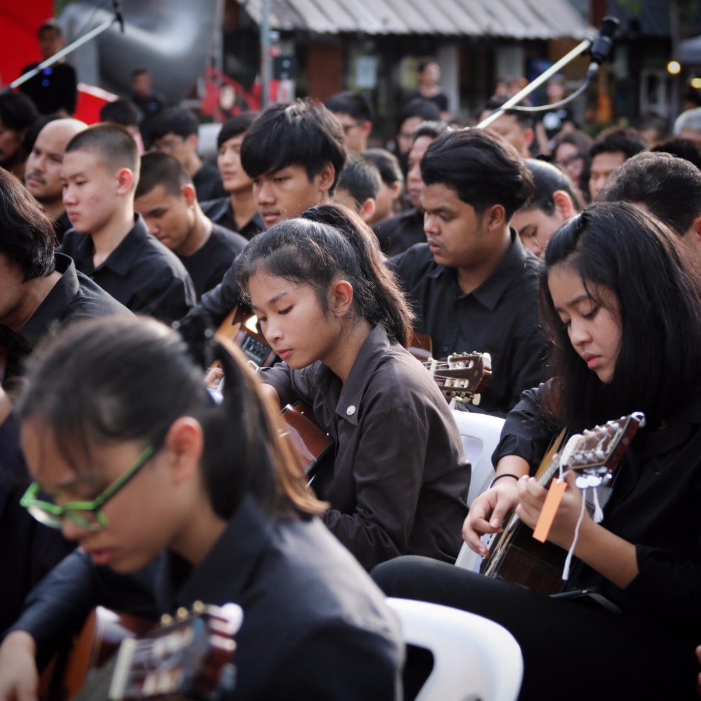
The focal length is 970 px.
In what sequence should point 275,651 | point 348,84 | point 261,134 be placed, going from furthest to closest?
point 348,84 → point 261,134 → point 275,651

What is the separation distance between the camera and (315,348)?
9.01ft

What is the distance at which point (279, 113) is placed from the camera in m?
4.58

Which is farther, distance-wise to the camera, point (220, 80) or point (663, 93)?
point (663, 93)

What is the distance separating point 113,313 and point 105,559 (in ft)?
5.39

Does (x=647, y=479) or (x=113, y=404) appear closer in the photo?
(x=113, y=404)

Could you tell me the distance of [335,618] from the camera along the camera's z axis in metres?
1.43

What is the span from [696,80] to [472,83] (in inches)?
353

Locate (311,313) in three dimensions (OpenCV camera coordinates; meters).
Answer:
(-0.11, -0.11, 2.75)

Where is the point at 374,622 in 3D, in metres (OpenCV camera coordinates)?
(0.04, 0.41, 1.48)

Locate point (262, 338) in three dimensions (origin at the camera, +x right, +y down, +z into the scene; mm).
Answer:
(-365, -50, 4012)

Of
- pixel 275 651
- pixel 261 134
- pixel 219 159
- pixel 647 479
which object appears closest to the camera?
pixel 275 651

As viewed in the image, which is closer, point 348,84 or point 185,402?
point 185,402

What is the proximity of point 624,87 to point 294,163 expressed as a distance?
17.7 m

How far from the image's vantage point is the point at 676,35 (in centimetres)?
1570

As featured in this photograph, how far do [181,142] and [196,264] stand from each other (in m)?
2.64

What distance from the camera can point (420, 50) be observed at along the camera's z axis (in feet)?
60.7

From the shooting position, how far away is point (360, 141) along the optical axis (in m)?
8.12

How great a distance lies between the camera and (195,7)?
1210cm

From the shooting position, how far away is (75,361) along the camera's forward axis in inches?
57.8

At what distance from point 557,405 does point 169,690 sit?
1.72 meters

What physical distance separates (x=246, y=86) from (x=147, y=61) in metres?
5.55

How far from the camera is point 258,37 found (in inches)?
666
